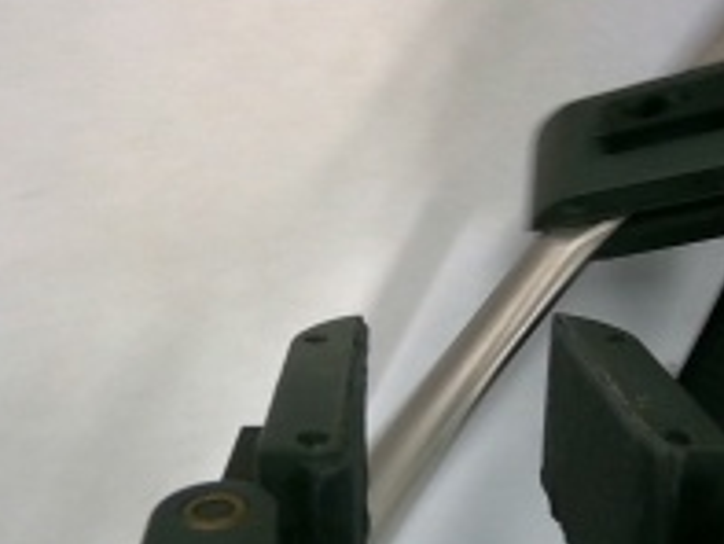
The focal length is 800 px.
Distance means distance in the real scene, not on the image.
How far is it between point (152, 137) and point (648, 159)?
0.102 m

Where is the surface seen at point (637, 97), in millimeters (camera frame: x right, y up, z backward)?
(50, 31, -144)

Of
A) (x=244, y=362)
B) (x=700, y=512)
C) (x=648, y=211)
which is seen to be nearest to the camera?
(x=700, y=512)

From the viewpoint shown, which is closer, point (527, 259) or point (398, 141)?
point (527, 259)

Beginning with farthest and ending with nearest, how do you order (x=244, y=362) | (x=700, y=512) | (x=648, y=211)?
(x=244, y=362), (x=648, y=211), (x=700, y=512)

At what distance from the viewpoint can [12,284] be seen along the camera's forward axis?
6.46 inches

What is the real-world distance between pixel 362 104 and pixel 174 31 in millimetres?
44

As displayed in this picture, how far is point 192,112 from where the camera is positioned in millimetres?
179

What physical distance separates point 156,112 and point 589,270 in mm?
107

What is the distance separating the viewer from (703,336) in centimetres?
19.8

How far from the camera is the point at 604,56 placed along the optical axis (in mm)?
204

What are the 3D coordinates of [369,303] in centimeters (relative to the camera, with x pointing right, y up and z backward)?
(0.2, -0.7, -17.9)

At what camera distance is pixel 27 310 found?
16.4 cm

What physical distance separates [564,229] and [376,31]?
2.82 inches

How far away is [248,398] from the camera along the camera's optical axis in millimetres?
170

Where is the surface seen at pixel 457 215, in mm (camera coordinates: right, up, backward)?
(23, 13, -188)

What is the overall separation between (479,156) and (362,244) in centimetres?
3.7

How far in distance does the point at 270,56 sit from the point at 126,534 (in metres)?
0.108

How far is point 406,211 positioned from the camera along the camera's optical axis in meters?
0.185

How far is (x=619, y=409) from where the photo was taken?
0.073m

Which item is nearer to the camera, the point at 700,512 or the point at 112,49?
the point at 700,512

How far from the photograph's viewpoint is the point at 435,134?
190 mm

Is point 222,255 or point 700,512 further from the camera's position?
point 222,255
